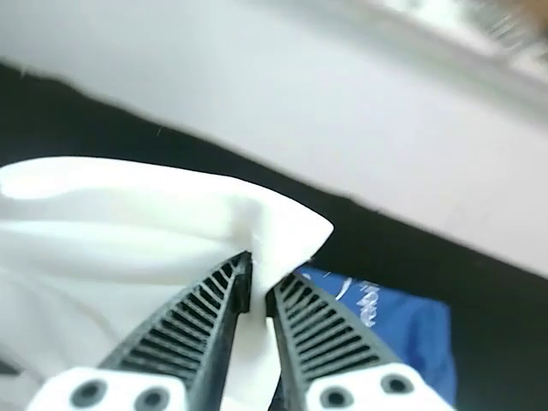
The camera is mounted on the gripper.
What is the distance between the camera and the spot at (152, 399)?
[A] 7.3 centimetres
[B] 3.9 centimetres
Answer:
A
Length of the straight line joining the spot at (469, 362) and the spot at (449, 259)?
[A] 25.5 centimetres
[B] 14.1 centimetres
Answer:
B
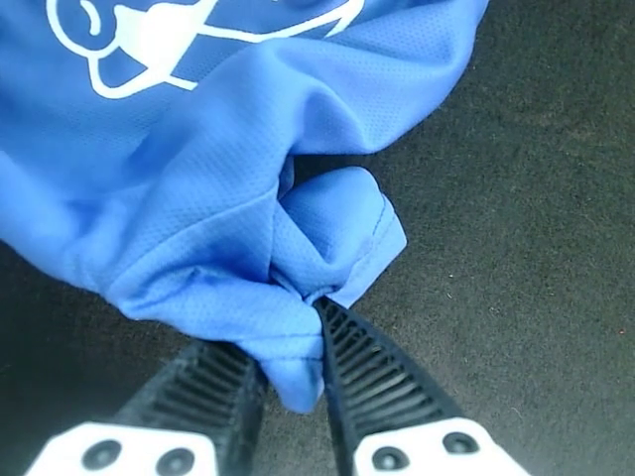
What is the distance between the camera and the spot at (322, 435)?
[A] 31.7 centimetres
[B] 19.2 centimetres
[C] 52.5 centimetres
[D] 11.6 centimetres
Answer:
B
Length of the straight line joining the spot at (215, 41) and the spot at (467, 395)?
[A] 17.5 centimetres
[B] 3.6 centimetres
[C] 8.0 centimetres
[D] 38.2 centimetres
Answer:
A
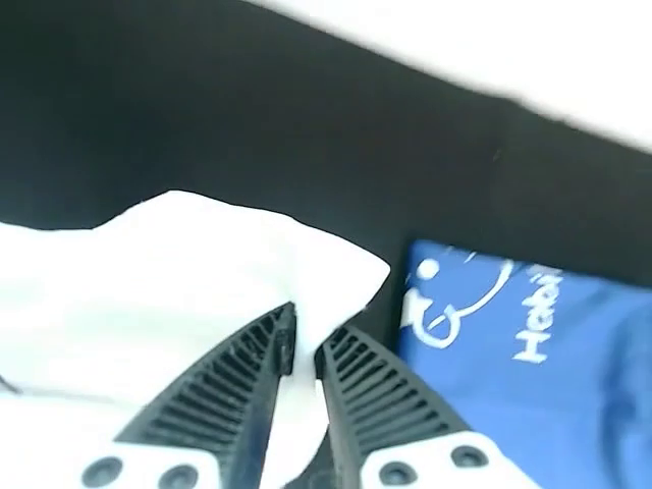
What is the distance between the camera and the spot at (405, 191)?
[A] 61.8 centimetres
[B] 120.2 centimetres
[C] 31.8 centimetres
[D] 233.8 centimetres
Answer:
C
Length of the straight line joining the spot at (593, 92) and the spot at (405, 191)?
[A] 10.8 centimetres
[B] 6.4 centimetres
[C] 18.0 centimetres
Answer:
C
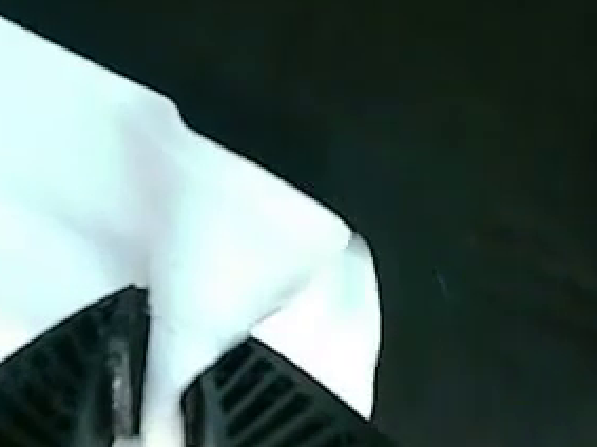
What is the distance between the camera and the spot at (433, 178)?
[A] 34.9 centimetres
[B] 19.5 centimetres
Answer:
B
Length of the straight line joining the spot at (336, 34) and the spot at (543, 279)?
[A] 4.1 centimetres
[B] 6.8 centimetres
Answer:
B
